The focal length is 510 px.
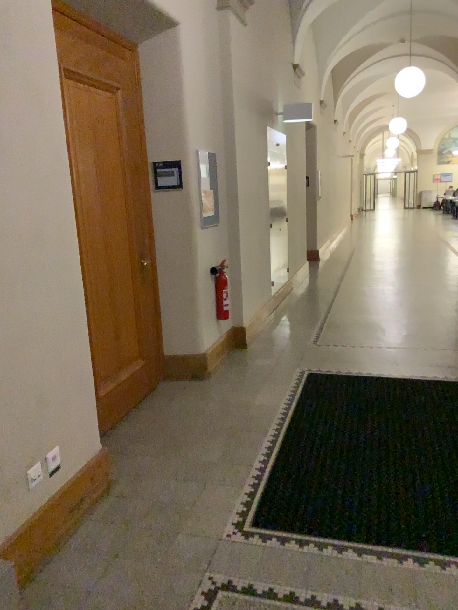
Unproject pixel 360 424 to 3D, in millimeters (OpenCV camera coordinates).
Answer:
(833, 793, 3182)

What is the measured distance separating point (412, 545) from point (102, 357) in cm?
203

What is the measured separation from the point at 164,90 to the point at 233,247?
5.21 ft

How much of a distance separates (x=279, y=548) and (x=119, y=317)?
1883mm

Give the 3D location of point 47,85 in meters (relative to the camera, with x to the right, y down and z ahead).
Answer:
(-0.77, -0.91, 2.16)

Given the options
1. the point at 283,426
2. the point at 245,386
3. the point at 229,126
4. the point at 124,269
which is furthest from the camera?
the point at 229,126

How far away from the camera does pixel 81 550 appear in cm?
218

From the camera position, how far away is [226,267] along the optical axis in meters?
4.71

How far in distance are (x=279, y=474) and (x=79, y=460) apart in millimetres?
1030

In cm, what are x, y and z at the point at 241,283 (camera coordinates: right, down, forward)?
(13, -14, 495)

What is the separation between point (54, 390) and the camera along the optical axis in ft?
7.30

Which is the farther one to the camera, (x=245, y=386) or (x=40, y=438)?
(x=245, y=386)

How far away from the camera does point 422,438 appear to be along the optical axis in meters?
2.96

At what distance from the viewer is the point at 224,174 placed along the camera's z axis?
454cm

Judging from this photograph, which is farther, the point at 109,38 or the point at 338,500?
the point at 109,38

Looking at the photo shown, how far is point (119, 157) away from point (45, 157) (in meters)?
1.36

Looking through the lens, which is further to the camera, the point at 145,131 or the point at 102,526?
the point at 145,131

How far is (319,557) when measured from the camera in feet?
6.73

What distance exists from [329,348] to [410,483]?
2213mm

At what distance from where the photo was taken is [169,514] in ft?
7.84

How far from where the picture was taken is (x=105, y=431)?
3207mm

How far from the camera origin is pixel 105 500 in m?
2.53

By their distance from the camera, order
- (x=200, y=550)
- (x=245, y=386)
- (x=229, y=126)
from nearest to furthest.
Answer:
(x=200, y=550) → (x=245, y=386) → (x=229, y=126)
